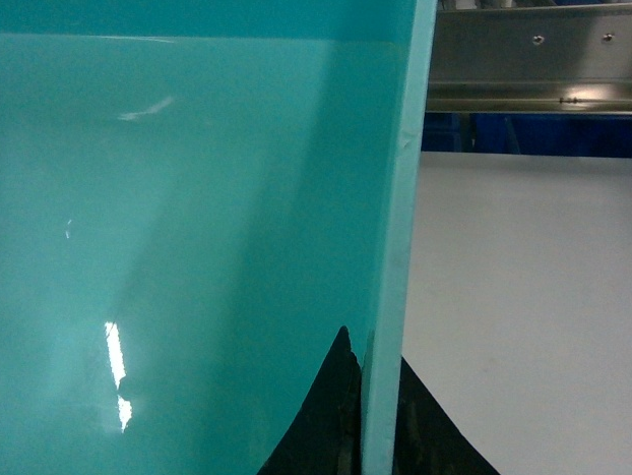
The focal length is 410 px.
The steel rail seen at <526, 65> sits 0.392 m from the camera.
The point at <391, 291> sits 0.074 m from the camera.
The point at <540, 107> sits 0.401 m from the camera.
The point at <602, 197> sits 0.450 m from the camera.
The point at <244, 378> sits 0.163 m from the camera.
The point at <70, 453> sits 0.164 m from the camera.
